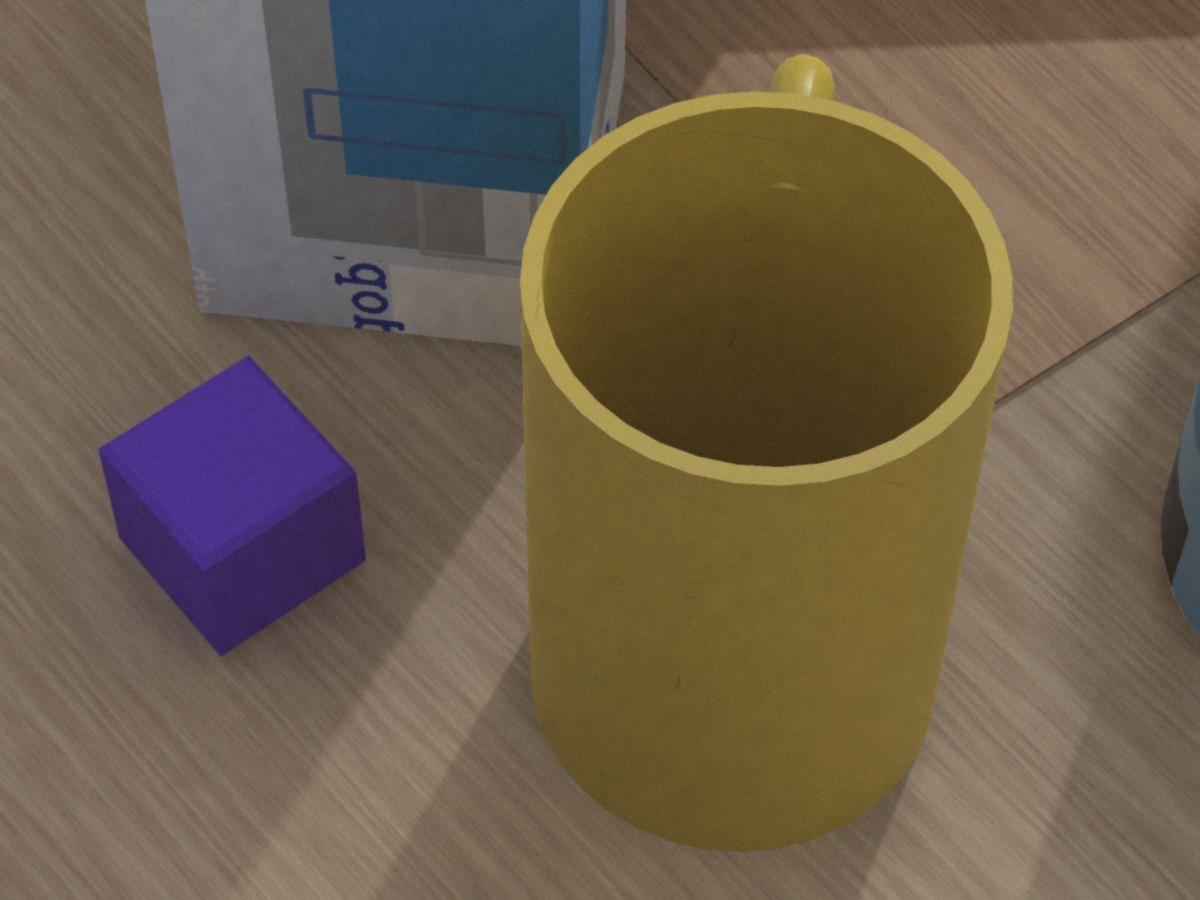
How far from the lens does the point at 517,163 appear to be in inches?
20.24

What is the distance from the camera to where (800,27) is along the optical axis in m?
0.602

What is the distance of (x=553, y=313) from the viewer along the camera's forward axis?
45.2cm

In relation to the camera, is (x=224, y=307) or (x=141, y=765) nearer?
(x=141, y=765)

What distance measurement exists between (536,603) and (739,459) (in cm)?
5.8

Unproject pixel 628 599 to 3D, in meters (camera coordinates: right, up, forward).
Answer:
(0.004, -0.022, 0.445)

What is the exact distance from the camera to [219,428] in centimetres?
51.1

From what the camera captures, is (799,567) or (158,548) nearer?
(799,567)

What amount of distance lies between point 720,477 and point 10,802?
160 millimetres

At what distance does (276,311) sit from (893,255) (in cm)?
14.2

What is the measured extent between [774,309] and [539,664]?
0.070 m

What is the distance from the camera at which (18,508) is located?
0.538m

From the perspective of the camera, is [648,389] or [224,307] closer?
[648,389]

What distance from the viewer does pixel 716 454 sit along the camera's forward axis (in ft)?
1.716

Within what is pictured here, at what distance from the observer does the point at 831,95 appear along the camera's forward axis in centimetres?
47.4

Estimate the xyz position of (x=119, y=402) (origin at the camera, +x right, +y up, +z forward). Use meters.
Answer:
(-0.088, 0.009, 0.551)

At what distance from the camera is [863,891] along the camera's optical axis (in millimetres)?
497
